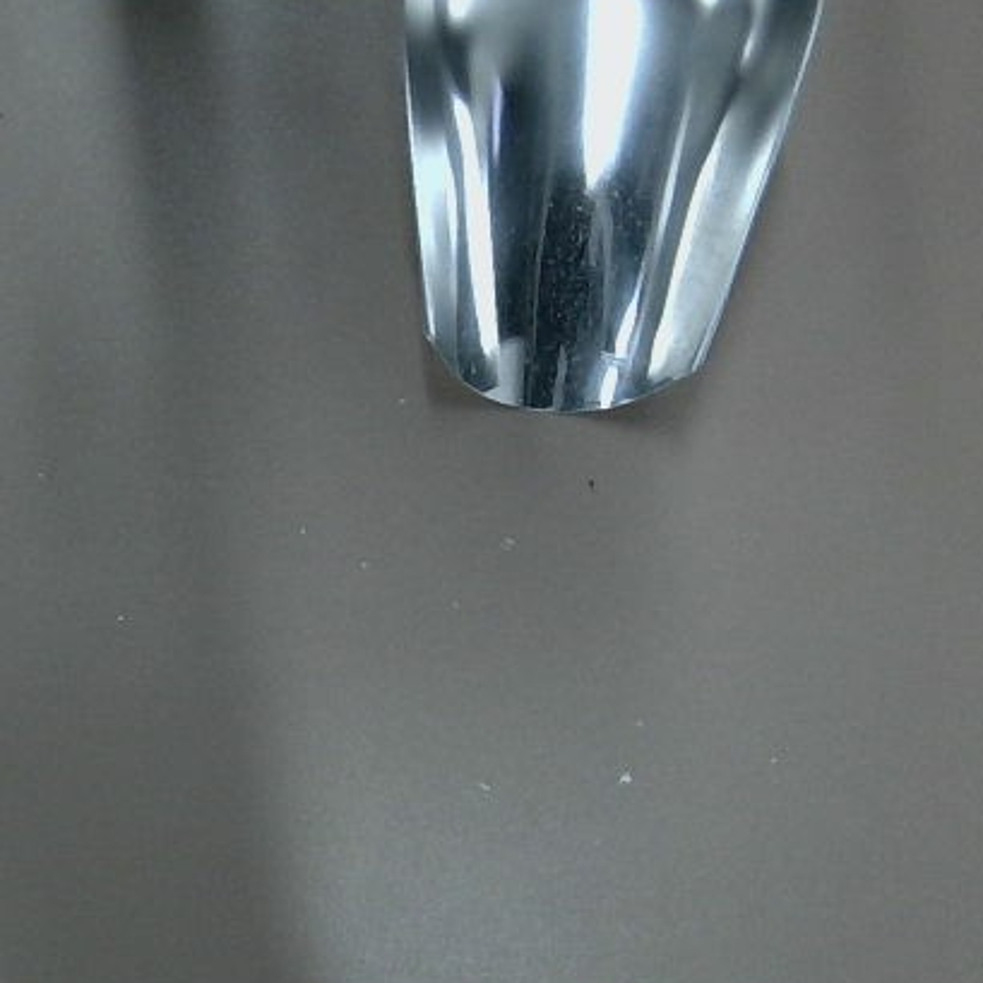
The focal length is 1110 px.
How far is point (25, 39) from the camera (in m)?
0.297
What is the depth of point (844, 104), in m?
0.294
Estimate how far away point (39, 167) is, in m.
0.297
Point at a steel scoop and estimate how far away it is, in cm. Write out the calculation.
Pixel: (604, 82)
Edge pixels: (414, 174), (767, 174)
Apparent size = 767 - 414 = 353 px
True size ≈ 8.5 cm
Depth = focal length * true size / apparent size = 1110 * 8.5 / 353 = 26.7 cm
